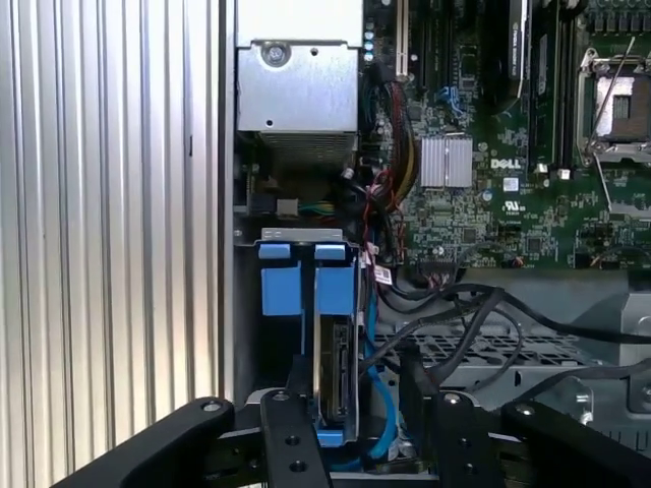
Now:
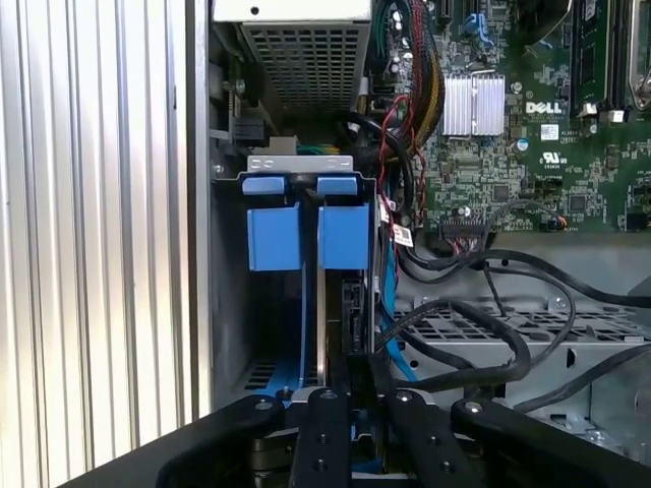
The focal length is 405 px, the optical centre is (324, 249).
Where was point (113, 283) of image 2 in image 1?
[135, 307]
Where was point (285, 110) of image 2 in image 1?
[287, 167]
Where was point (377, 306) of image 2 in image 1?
[361, 336]
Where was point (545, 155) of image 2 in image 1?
[507, 203]
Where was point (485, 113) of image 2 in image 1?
[456, 168]
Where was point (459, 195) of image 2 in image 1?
[434, 237]
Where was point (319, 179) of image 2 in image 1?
[316, 247]
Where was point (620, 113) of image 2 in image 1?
[567, 172]
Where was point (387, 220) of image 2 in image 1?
[370, 263]
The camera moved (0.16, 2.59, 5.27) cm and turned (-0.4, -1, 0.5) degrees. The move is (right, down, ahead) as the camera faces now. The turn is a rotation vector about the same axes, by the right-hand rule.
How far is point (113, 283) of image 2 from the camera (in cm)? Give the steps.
Same point in image 1: (135, 307)
Lens distortion: small
With the camera's turn undone = (135, 307) rotated by (0.4, 1, -0.5) degrees = (144, 305)
Parallax in x = 144 - 113 = 31 px
Pixels from centre = 144 - 324 = -180 px
Depth = (focal length * move right - pixels from centre * move ahead) / parallax = (405 * 0.16 - (-180) * 5.27) / 31 = (64.8 - (-948.6)) / 31 = 1013.4 / 31 = 32.7 cm
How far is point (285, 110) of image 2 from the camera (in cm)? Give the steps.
Same point in image 1: (287, 167)
Lens distortion: small
With the camera's turn undone = (287, 167) rotated by (0.4, 1, -0.5) degrees = (293, 164)
Parallax in y = 164 - 110 = 54 px
Pixels from centre = 164 - 249 = -85 px
Depth = (focal length * move down - pixels from centre * move ahead) / parallax = (405 * 2.59 - (-85) * 5.27) / 54 = (1048.95 - (-447.95)) / 54 = 1496.9 / 54 = 27.7 cm
